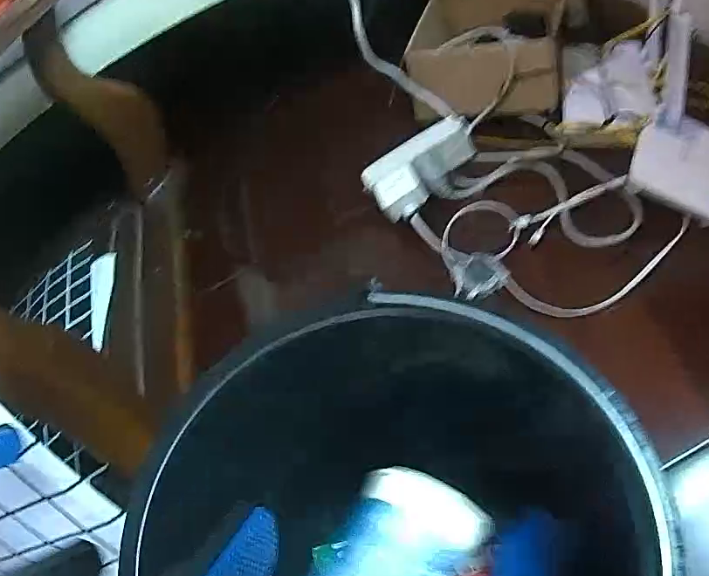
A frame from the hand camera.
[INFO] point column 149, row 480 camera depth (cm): 24
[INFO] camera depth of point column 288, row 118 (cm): 90
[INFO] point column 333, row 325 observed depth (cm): 25
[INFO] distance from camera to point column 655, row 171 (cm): 50
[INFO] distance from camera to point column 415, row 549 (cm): 21
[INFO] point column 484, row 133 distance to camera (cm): 68
